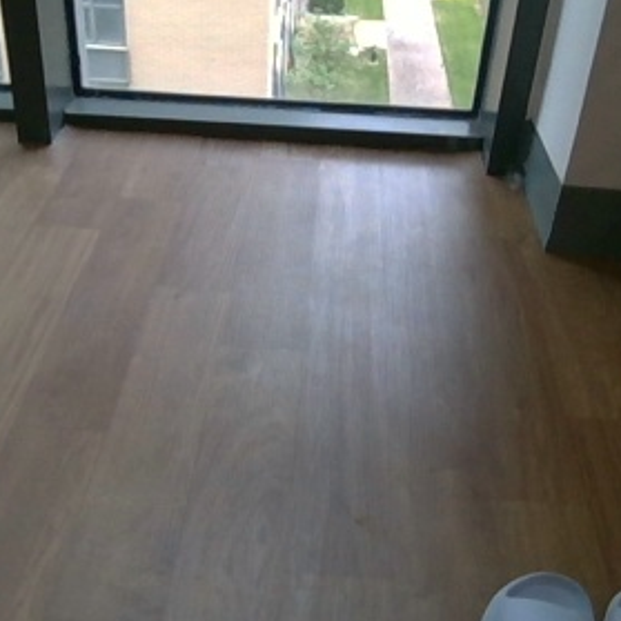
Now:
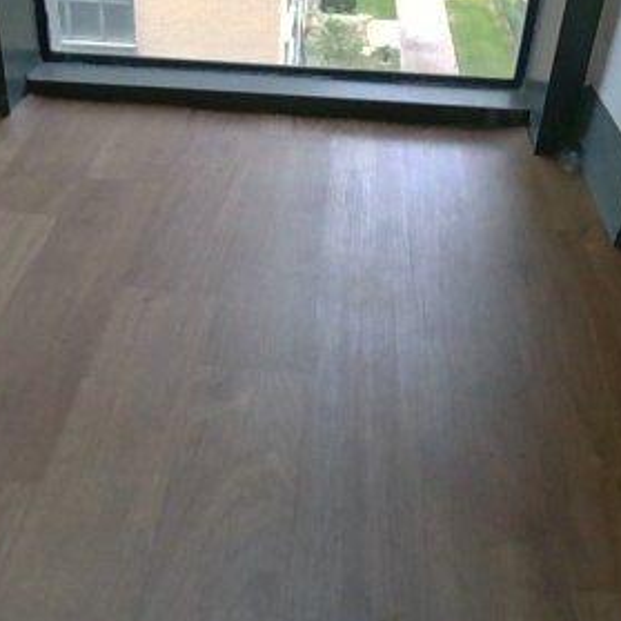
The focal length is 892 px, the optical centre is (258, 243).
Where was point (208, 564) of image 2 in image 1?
[233, 484]
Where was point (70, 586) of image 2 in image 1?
[136, 499]
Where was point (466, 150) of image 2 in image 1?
[430, 172]
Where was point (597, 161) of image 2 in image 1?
[535, 182]
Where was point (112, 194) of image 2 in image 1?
[142, 211]
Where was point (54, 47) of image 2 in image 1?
[85, 83]
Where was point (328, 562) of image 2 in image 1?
[319, 482]
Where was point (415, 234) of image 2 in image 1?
[387, 243]
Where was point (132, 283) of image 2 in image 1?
[164, 284]
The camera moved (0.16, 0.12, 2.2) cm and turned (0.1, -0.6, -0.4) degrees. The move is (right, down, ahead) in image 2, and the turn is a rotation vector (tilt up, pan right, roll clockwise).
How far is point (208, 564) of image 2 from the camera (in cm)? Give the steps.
Same point in image 1: (233, 484)
Lens distortion: small
Without the rotation = (233, 484) rotated by (-0.1, 0.6, 0.4) degrees = (241, 485)
Parallax in y = 485 − 564 = -79 px
Pixels from centre = 485 − 243 = 242 px
Depth = (focal length × move down − pixels from centre × move ahead) ÷ parallax = (892 × 0.12 − 242 × 2.2) ÷ (-79) = (107.04 − 532.4) ÷ (-79) = -425.36 ÷ (-79) = 5.4 cm
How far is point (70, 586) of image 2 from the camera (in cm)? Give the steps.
Same point in image 1: (136, 499)
Lens distortion: small
Without the rotation = (136, 499) rotated by (-0.1, 0.6, 0.4) degrees = (144, 500)
Parallax in y = 500 − 586 = -86 px
Pixels from centre = 500 − 243 = 257 px
Depth = (focal length × move down − pixels from centre × move ahead) ÷ parallax = (892 × 0.12 − 257 × 2.2) ÷ (-86) = (107.04 − 565.4) ÷ (-86) = -458.36 ÷ (-86) = 5.3 cm
